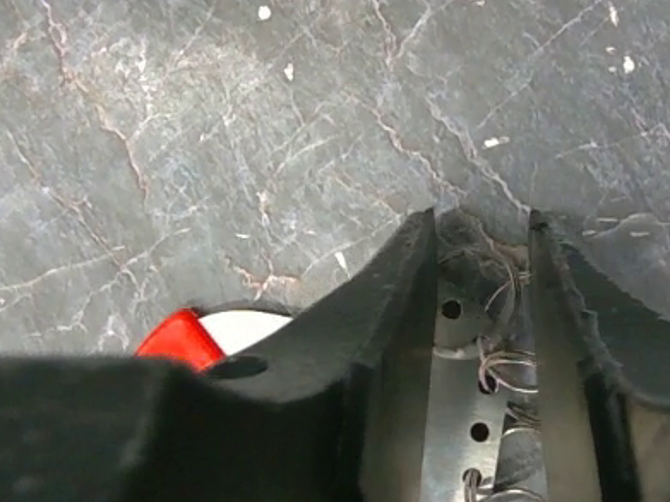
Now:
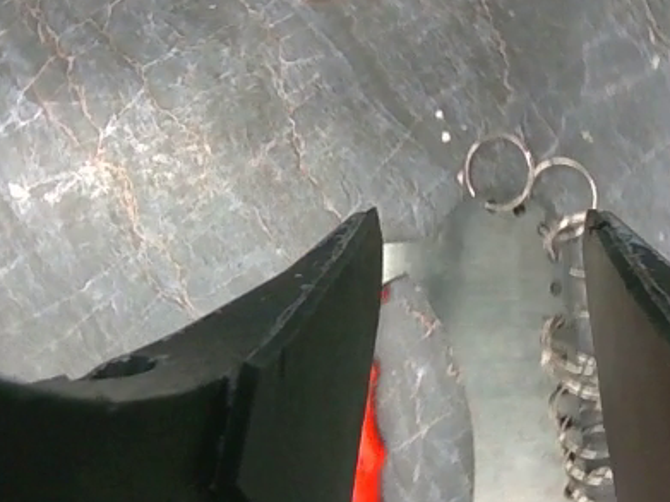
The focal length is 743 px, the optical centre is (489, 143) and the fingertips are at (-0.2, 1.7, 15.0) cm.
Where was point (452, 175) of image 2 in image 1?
[277, 69]
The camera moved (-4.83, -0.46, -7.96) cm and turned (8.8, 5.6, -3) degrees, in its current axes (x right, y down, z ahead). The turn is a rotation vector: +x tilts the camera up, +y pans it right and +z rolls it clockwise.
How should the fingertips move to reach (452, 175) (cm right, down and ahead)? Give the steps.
Match in image 1: (277, 69)
Lens distortion: small
Corrected for the turn = (277, 69) rotated by (-8.8, -5.6, 3) degrees = (198, 170)
Parallax in x = 198 − 452 = -254 px
Pixels from centre = 198 − 489 = -291 px
Depth = (focal length × move right − pixels from centre × move ahead) ÷ parallax = (743 × (-4.83) − (-291) × (-7.96)) ÷ (-254) = (-3588.69 − 2316.36) ÷ (-254) = -5905.05 ÷ (-254) = 23.2 cm
Right of the camera = (x − centre x) × depth ÷ focal length = (452 − 489) × 23.2 ÷ 743 = -1.2 cm
Down from the camera = (y − centre y) × depth ÷ focal length = (175 − 143) × 23.2 ÷ 743 = 1.0 cm
Offset = (right, down, depth) − fingertips = (-1.2, 1.0, 23.2) − (-0.2, 1.7, 15.0) = (-1.0, -0.7, 8.2) cm
Between the fingers? no
